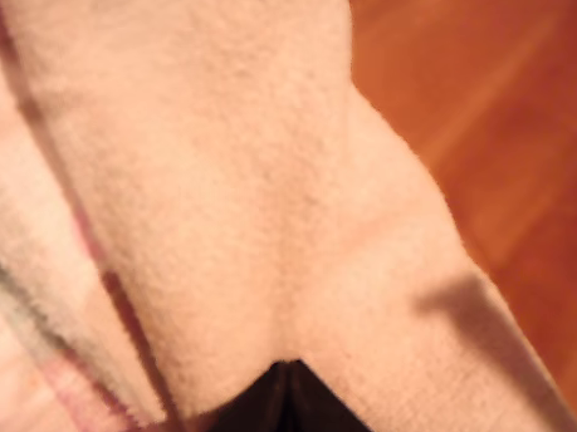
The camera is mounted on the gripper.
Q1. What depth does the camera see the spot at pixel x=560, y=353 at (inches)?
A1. About 7.1 inches from the camera.

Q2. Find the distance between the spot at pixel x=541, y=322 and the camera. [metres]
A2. Somewhere near 0.178 metres.

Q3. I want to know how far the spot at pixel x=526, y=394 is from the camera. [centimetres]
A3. Around 15.4 centimetres.

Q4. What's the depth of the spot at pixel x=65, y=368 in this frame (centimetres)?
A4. 11.1 centimetres.

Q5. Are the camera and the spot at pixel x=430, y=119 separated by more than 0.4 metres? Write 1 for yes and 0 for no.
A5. 0

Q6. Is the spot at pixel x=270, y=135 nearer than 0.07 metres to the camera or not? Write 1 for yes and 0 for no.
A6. 0

